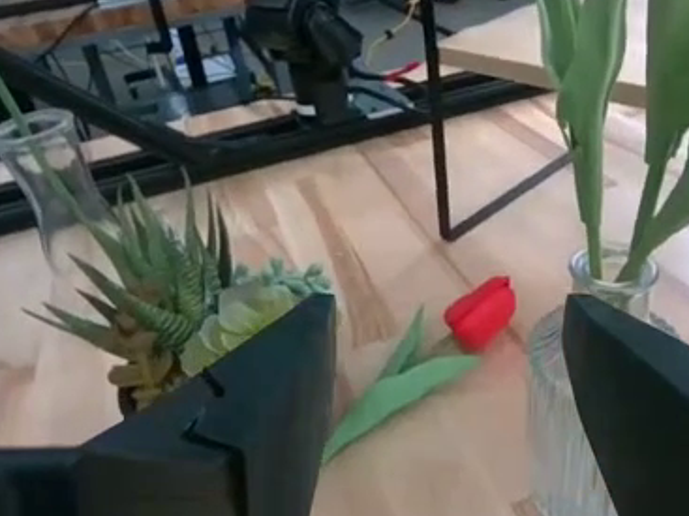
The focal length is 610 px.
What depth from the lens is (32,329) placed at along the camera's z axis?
44.2cm

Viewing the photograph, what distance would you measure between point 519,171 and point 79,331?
0.367 m

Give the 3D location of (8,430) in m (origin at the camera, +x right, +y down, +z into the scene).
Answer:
(-0.187, 0.096, 0.368)

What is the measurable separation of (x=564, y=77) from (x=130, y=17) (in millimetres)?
1387

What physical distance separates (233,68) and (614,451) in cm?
296.7

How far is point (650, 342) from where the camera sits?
80 millimetres

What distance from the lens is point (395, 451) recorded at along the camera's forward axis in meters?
0.309

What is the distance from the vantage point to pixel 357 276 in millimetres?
432

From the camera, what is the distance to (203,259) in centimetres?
30.3

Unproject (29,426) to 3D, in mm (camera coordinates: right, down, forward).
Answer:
(-176, 94, 368)

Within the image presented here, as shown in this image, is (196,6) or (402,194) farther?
(196,6)

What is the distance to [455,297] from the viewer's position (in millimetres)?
396

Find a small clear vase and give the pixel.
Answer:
(45,171)

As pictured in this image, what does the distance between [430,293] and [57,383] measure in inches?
9.32

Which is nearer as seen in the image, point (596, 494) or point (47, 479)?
point (47, 479)

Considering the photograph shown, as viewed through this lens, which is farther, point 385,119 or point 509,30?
point 385,119

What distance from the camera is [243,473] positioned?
2.56 inches

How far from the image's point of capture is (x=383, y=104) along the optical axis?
2.061ft
